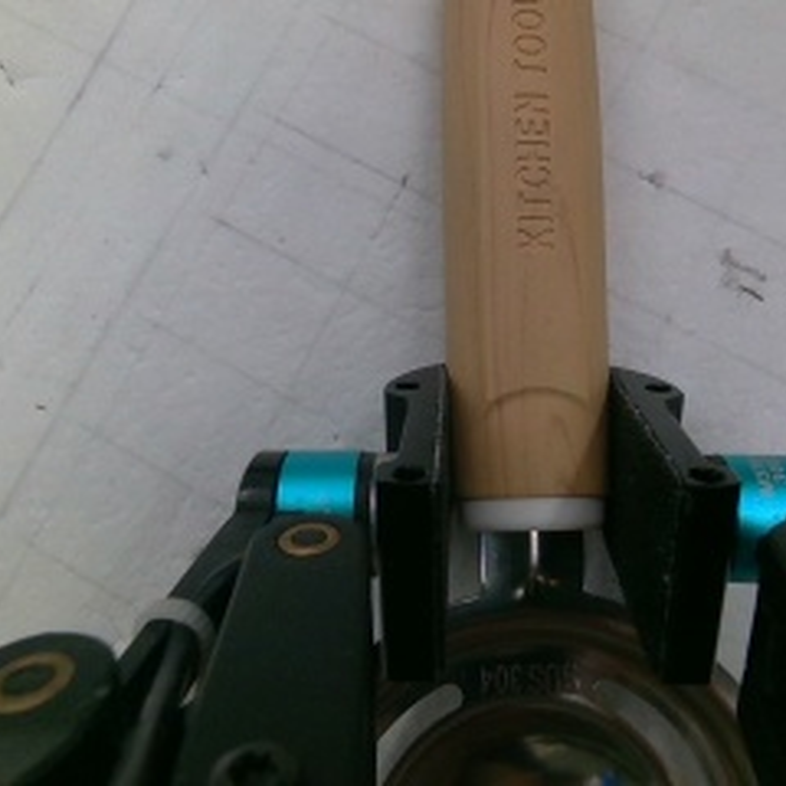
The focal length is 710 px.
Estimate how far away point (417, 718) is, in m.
0.085
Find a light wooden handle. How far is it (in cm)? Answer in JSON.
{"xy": [525, 211], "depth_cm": 8.9}
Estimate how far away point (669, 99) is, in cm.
11.6
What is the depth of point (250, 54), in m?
0.117
